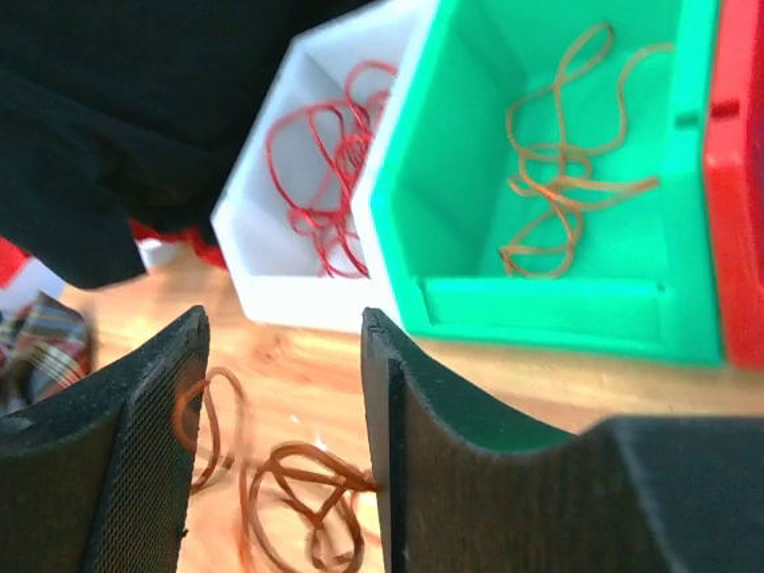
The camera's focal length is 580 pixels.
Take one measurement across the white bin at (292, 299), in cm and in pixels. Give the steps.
Real span ≈ 18.8 cm
Edges: (297, 326), (340, 17)
Span in pixels = √((340 − 297)² + (326 − 17)²) = 312 px
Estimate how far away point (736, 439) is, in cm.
3.3
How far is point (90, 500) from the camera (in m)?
0.069
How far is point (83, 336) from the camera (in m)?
0.543
